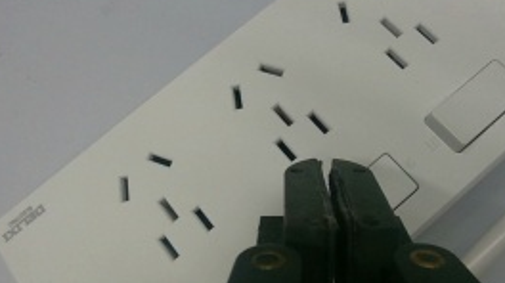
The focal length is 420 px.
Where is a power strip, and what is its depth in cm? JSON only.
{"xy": [419, 52], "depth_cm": 12.5}
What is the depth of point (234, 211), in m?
0.119
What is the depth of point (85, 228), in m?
0.123
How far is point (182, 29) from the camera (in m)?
0.167
